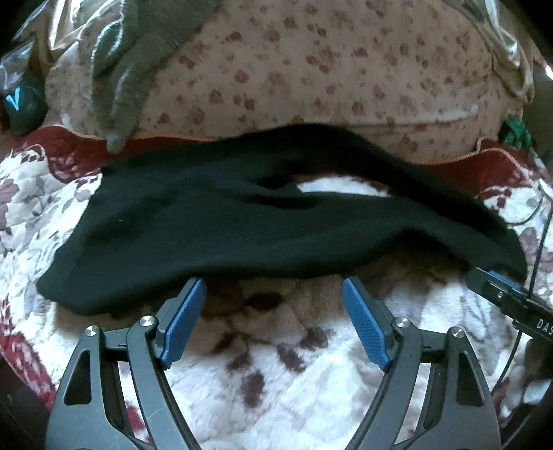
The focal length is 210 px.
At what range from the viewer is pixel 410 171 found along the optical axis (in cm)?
23.5

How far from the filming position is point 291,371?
0.117m

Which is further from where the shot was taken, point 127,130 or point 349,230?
point 127,130

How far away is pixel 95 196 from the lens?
0.206 metres

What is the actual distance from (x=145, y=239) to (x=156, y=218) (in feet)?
0.088

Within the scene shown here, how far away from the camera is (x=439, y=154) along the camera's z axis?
0.340 m

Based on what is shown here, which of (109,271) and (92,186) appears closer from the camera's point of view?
(109,271)

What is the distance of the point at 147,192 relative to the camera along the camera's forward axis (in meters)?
0.201

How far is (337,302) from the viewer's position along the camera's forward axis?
15.0 cm

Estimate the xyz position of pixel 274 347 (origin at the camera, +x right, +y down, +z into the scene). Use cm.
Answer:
(0.1, 8.1, 12.8)

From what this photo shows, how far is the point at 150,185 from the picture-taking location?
0.216 meters

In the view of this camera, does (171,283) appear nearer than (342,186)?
Yes

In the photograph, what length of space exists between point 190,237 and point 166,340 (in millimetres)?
113

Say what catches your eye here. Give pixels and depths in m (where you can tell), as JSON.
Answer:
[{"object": "grey cloth", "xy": [138, 62]}, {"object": "pants", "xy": [221, 222], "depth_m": 0.183}, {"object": "flowered pillow", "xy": [328, 69], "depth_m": 0.308}, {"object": "floral blanket", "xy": [277, 381], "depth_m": 0.113}]

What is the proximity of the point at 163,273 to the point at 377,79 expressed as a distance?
18.11 inches

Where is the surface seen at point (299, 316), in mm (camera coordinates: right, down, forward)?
(19, 64, 144)

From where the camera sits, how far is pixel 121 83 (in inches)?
10.44

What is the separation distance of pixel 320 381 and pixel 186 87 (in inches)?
18.48
